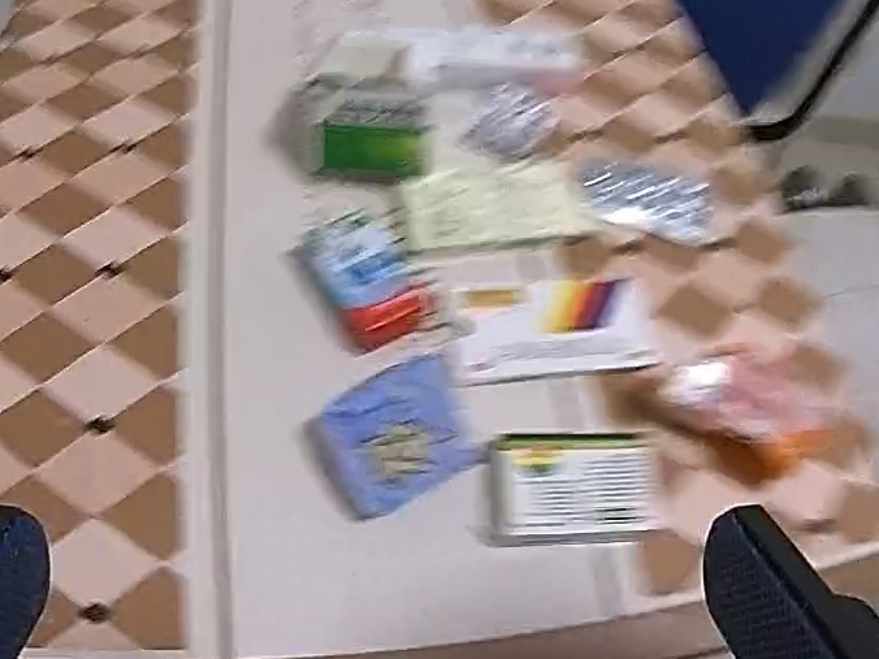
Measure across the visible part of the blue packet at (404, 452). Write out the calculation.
Physical span: about 7.6 cm
Opposite edges: (364, 378), (427, 493)
Span in the image = sqrt((427 - 364)^2 + (493 - 378)^2) = 131 px
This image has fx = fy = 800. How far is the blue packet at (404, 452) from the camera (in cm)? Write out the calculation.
Depth = focal length * physical span / span in the image = 800 * 7.6 / 131 = 46.4 cm
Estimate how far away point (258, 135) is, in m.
0.61
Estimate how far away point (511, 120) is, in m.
0.63
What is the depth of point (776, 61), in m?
1.03
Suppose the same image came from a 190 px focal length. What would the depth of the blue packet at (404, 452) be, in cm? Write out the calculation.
Depth = focal length * physical span / span in the image = 190 * 7.6 / 131 = 11.0 cm
